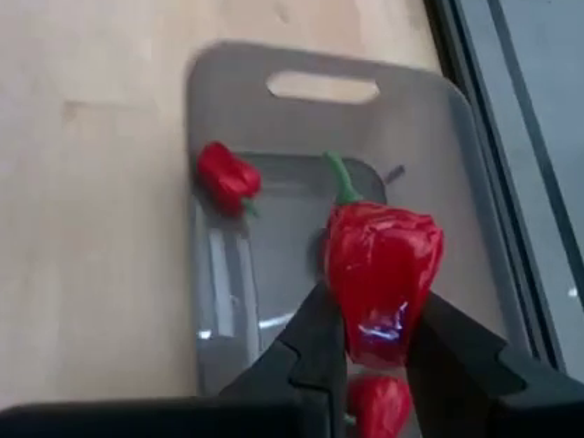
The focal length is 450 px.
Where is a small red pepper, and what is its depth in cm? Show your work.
Location: (228, 175)
Endpoints: (197, 160), (250, 199)
Size in pixels = √((250 - 197)² + (199 - 160)²) = 66 px
True size ≈ 3.2 cm
Distance from the camera = focal length · true size / size in pixels = 450 · 3.2 / 66 = 21.8 cm
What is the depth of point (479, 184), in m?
0.220
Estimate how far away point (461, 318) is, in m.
0.086
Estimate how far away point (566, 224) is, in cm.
161.9
